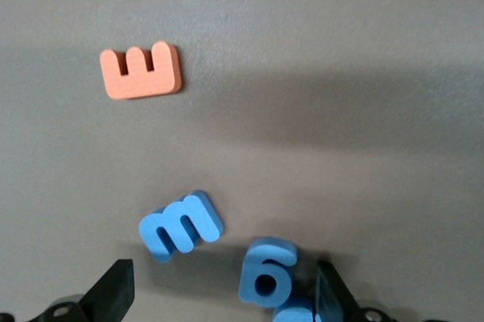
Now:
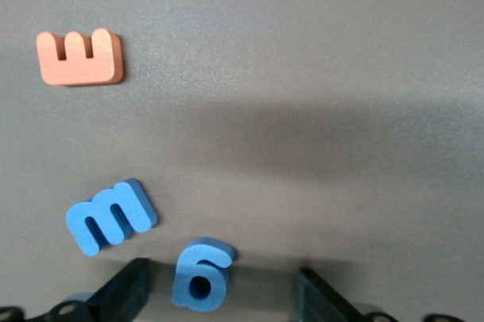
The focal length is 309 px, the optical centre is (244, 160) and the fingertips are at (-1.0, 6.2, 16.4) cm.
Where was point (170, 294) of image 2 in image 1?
[237, 292]
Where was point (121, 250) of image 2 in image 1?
[190, 257]
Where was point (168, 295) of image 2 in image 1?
[236, 293]
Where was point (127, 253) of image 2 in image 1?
[196, 259]
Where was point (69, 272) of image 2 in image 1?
[142, 278]
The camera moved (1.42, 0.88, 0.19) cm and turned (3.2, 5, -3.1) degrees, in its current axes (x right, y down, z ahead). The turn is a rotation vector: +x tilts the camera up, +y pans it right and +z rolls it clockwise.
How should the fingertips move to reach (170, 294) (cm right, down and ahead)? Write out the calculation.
In image 1: (237, 292)
Lens distortion: small
Without the rotation = (237, 292) rotated by (-3.2, -5, 3.1) degrees = (201, 313)
Shift in x = 201 − 170 = 31 px
Pixels from centre = 201 − 244 = -43 px
Depth = (focal length × move right − pixels from centre × move ahead) ÷ shift = (309 × 1.42 − (-43) × 0.19) ÷ 31 = (438.78 − (-8.17)) ÷ 31 = 446.95 ÷ 31 = 14.4 cm
Right of the camera = (x − centre x) × depth ÷ focal length = (170 − 244) × 14.4 ÷ 309 = -3.4 cm
Down from the camera = (y − centre y) × depth ÷ focal length = (294 − 160) × 14.4 ÷ 309 = 6.2 cm
Offset = (right, down, depth) − fingertips = (-3.4, 6.2, 14.4) − (-1.0, 6.2, 16.4) = (-2.4, 0.0, -2.0) cm
Would closing now pinch that exact spot? maybe
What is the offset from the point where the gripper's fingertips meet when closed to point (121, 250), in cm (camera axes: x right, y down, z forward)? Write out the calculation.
In image 1: (190, 257)
Lens distortion: small
Without the rotation = (190, 257) rotated by (-3.2, -5, 3.1) degrees = (154, 275)
Shift in x = 154 − 121 = 33 px
Pixels from centre = 154 − 244 = -90 px
Depth = (focal length × move right − pixels from centre × move ahead) ÷ shift = (309 × 1.42 − (-90) × 0.19) ÷ 33 = (438.78 − (-17.1)) ÷ 33 = 455.88 ÷ 33 = 13.8 cm
Right of the camera = (x − centre x) × depth ÷ focal length = (121 − 244) × 13.8 ÷ 309 = -5.5 cm
Down from the camera = (y − centre y) × depth ÷ focal length = (250 − 160) × 13.8 ÷ 309 = 4.0 cm
Offset = (right, down, depth) − fingertips = (-5.5, 4.0, 13.8) − (-1.0, 6.2, 16.4) = (-4.5, -2.2, -2.6) cm
Would closing now pinch that exact spot? no
